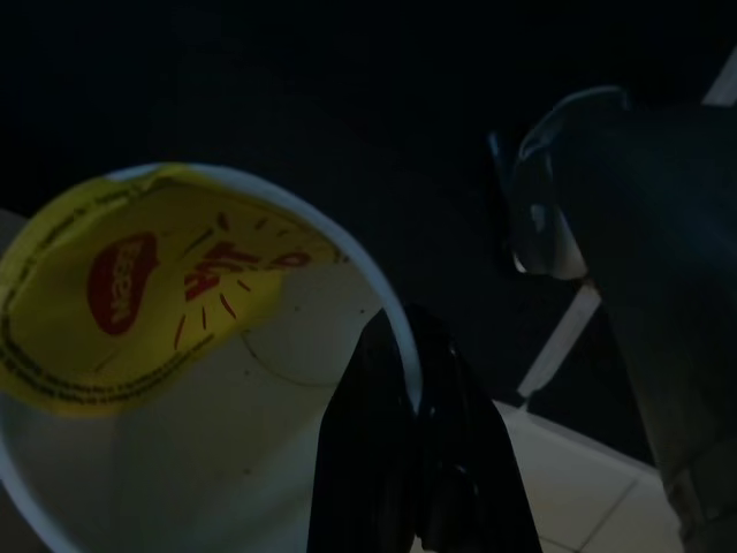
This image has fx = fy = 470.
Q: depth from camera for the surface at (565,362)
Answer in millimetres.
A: 650 mm.
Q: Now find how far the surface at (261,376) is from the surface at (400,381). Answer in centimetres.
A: 6.9 cm.
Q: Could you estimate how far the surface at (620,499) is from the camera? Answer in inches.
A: 29.2 in.
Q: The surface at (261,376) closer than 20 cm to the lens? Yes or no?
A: Yes.
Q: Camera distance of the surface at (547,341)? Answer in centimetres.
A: 64.2 cm.
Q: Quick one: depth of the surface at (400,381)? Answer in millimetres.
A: 71 mm.
